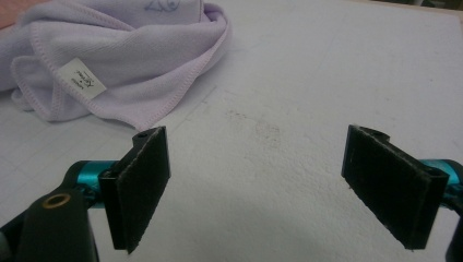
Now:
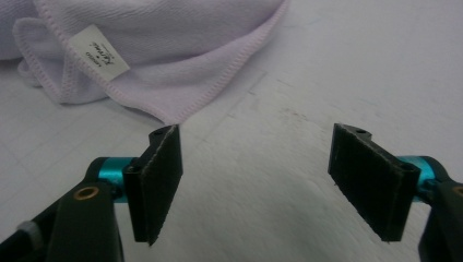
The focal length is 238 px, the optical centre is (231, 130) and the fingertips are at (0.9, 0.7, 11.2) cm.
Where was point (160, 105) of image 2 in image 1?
[132, 115]
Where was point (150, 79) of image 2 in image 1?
[123, 96]
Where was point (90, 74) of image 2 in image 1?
[74, 95]
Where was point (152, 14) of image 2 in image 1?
[121, 48]
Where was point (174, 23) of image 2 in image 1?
[138, 52]
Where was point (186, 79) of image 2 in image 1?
[151, 94]
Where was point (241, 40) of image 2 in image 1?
[192, 62]
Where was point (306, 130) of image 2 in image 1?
[244, 124]
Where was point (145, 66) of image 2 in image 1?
[119, 86]
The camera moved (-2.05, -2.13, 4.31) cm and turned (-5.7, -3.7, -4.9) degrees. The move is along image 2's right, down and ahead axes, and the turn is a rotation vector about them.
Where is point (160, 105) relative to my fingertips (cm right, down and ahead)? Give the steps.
In image 1: (132, 115)
Lens distortion: small
With the camera's turn undone = (132, 115) rotated by (5.7, 3.7, 4.9) degrees = (151, 84)
Parallax in y = 84 - 105 = -21 px
Pixels from centre = 84 - 130 = -46 px
Depth = (focal length × move down - pixels from centre × move ahead) / parallax = (238 × (-2.13) - (-46) × 4.31) / (-21) = (-506.94 - (-198.26)) / (-21) = -308.68 / (-21) = 14.7 cm
Right of the camera = (x - centre x) × depth / focal length = (160 - 231) × 14.7 / 238 = -4.4 cm
Down from the camera = (y - centre y) × depth / focal length = (105 - 130) × 14.7 / 238 = -1.5 cm
From the fingertips = (right, down, depth) - fingertips = (-4.4, -1.5, 14.7) - (0.9, 0.7, 11.2) = (-5.3, -2.2, 3.5) cm
If I closed now, would that point be between the fingertips? no
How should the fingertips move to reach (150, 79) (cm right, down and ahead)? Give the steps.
In image 1: (123, 96)
Lens distortion: small
With the camera's turn undone = (123, 96) rotated by (5.7, 3.7, 4.9) degrees = (143, 64)
Parallax in y = 64 - 79 = -15 px
Pixels from centre = 64 - 130 = -66 px
Depth = (focal length × move down - pixels from centre × move ahead) / parallax = (238 × (-2.13) - (-66) × 4.31) / (-15) = (-506.94 - (-284.46)) / (-15) = -222.48 / (-15) = 14.8 cm
Right of the camera = (x - centre x) × depth / focal length = (150 - 231) × 14.8 / 238 = -5.0 cm
Down from the camera = (y - centre y) × depth / focal length = (79 - 130) × 14.8 / 238 = -3.2 cm
From the fingertips = (right, down, depth) - fingertips = (-5.0, -3.2, 14.8) - (0.9, 0.7, 11.2) = (-5.9, -3.9, 3.6) cm
If I closed now, would that point be between the fingertips? no
